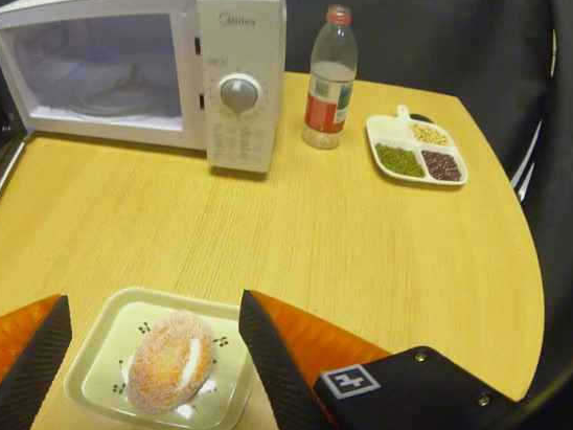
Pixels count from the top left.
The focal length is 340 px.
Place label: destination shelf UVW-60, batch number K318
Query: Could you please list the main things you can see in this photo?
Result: I can see a microwave, a bottle, a divided dish of beans or grains, and a sugary bun on a tray, all on a wooden-looking table.
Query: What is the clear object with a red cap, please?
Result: A plastic bottle
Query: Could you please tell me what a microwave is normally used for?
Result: A microwave is normally used for heating or cooking food.
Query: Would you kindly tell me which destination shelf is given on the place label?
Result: The destination shelf given on the label is UVW-60.
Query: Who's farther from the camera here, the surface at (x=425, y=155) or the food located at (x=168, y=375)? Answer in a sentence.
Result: When the surface at (x=425, y=155) and the food located at (x=168, y=375) are compared by camera distance, the farther is the surface at (x=425, y=155).
